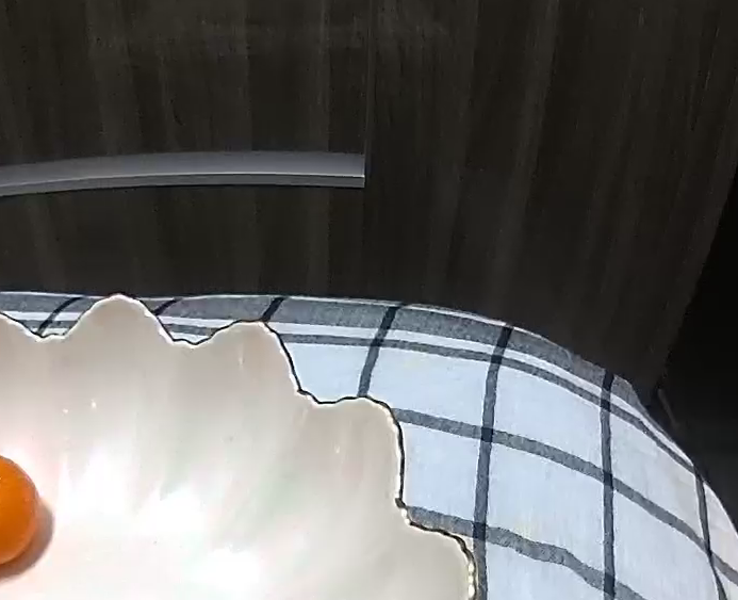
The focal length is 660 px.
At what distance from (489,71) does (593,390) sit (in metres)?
0.403

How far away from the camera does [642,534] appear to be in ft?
0.831

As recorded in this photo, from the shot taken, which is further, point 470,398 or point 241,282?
point 241,282

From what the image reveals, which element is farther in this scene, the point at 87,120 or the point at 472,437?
the point at 87,120

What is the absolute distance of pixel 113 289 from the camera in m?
0.758

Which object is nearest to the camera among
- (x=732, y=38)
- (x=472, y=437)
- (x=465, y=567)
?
(x=465, y=567)

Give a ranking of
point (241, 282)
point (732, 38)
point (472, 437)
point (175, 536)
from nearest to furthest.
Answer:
point (175, 536)
point (472, 437)
point (732, 38)
point (241, 282)

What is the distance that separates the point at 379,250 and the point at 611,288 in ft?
0.946

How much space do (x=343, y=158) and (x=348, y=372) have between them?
1.319 ft

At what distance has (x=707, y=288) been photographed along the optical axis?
0.694 metres

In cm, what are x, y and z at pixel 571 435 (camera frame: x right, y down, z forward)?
(9.7, 6.0, 29.8)

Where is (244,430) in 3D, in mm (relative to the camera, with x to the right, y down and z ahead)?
(-47, 49, 240)

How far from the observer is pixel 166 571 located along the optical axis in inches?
8.82

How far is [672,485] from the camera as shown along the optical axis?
0.920 ft

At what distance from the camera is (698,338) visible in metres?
0.715

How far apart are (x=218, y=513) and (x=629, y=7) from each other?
23.82 inches

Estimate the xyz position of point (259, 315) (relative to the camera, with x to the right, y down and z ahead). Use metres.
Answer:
(-0.059, 0.008, 0.353)

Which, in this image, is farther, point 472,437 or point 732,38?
point 732,38

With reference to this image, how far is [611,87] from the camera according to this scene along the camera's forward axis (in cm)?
62.9

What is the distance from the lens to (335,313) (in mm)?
359

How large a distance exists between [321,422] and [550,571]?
0.111 m

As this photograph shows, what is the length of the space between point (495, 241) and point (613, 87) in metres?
0.224

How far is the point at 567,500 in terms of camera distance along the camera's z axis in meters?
0.267
